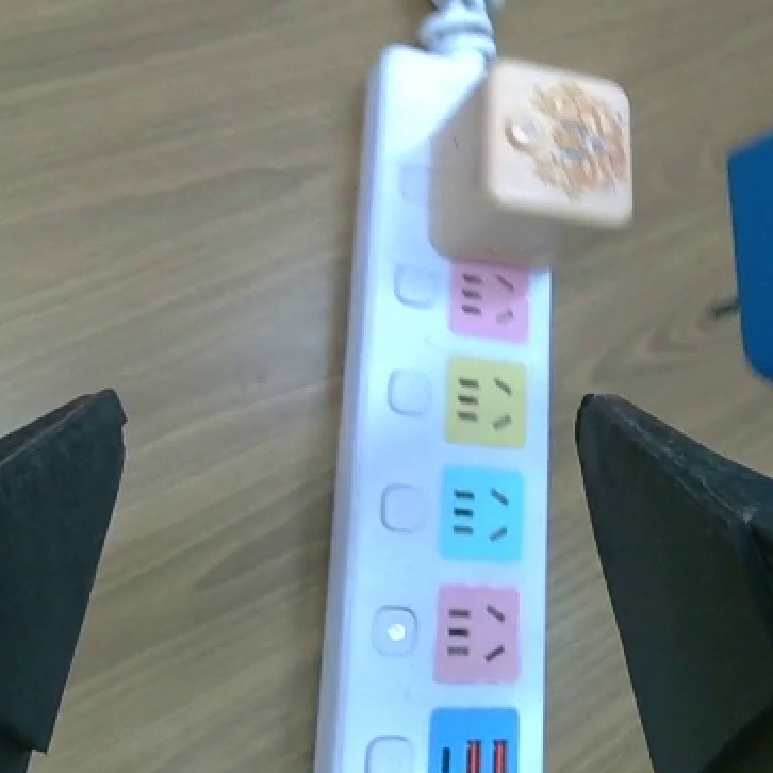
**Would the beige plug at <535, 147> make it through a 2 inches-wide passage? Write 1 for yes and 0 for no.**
0

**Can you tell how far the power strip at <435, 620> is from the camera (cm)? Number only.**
29.3

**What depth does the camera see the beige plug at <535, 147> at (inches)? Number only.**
11.0

